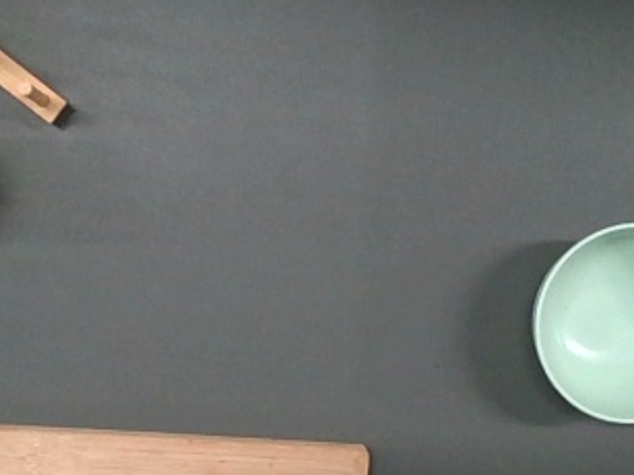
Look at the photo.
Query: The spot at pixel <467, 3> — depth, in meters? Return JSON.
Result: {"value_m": 0.589}
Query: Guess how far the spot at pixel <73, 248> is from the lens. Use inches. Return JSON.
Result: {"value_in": 22.5}
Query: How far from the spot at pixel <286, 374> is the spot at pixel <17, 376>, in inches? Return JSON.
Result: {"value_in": 7.7}
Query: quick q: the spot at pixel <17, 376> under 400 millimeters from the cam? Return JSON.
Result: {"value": false}
